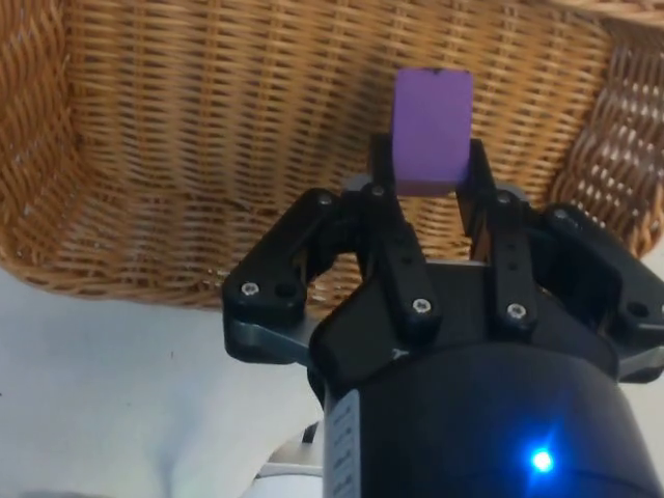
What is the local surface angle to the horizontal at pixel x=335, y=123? 2 deg.
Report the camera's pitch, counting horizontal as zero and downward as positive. 52 deg.
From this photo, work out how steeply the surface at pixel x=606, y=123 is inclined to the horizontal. 62 deg.
